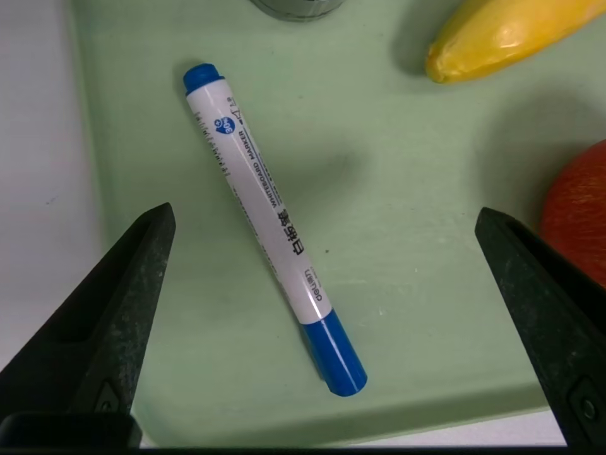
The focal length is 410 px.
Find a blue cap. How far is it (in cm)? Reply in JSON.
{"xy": [341, 371], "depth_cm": 17.3}
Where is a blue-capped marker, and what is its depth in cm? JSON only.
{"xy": [221, 121], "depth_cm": 14.8}
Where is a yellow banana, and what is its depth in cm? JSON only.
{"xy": [499, 30], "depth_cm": 14.1}
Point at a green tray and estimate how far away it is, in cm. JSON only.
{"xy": [398, 150], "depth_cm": 17.6}
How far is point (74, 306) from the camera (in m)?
0.08
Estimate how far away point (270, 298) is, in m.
0.18
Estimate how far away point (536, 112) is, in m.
0.18
